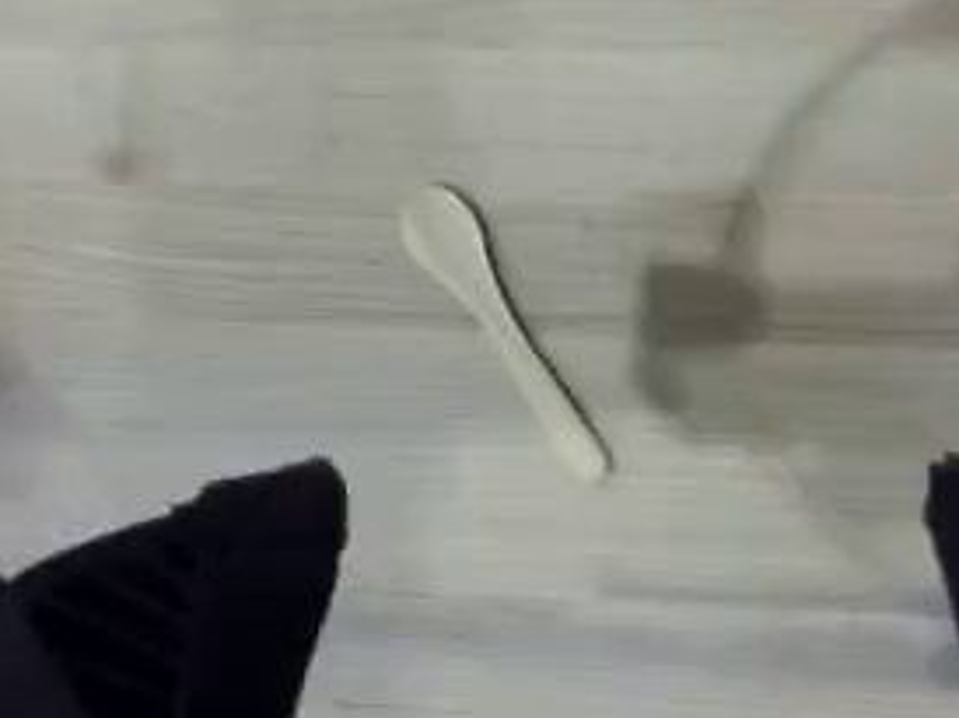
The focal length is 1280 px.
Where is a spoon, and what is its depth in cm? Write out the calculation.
Position in the image: (446, 232)
Edges: (419, 198), (608, 459)
Span in the image = √((608 - 419)² + (459 - 198)²) = 322 px
Physical span ≈ 10.5 cm
Distance from the camera = focal length · physical span / span in the image = 1280 · 10.5 / 322 = 41.7 cm
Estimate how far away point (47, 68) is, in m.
0.432
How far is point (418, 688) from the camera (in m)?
0.455
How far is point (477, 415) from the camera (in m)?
0.431
